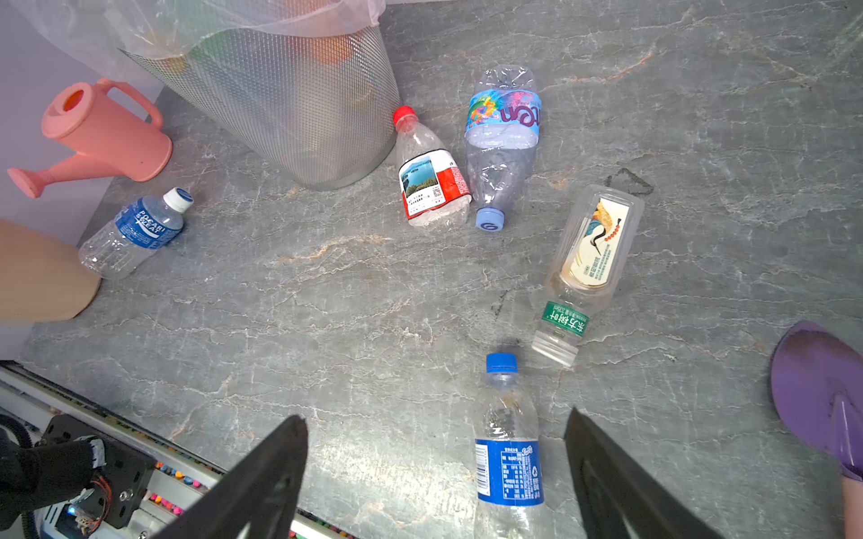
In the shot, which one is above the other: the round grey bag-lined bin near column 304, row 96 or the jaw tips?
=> the round grey bag-lined bin near column 304, row 96
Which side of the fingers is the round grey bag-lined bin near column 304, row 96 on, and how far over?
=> left 13.0 cm
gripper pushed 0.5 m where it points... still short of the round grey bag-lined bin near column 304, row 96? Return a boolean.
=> false
